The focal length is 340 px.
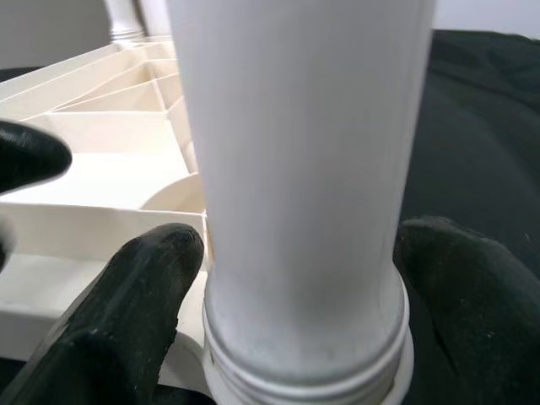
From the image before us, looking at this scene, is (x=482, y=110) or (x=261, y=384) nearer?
(x=261, y=384)

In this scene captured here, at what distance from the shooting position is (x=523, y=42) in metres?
0.461

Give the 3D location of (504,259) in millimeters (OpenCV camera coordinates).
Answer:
(45, 12, 65)

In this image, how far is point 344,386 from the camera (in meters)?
0.064

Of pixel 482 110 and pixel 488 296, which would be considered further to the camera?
pixel 482 110

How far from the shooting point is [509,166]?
0.241 m

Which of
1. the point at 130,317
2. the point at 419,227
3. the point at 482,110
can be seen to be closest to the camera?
the point at 130,317

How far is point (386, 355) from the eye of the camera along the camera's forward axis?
70 mm

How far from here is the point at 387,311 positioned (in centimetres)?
7.2

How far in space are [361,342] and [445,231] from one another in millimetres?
32

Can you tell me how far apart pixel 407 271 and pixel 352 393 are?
34 mm

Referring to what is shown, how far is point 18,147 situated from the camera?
4.49 inches

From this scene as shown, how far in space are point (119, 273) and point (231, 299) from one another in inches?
0.87

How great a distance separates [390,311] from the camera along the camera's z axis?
73 mm

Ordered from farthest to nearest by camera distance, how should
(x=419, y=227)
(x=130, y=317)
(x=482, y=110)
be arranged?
(x=482, y=110), (x=419, y=227), (x=130, y=317)

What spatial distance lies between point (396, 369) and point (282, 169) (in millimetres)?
56

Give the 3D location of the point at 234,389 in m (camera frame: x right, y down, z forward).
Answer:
(-0.007, 0.040, 0.070)

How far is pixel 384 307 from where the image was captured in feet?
0.234

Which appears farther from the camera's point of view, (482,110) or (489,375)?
(482,110)

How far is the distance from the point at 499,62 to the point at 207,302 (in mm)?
531

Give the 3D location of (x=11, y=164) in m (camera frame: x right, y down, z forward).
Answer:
(-0.088, -0.012, 0.115)

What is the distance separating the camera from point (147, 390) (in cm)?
6.1
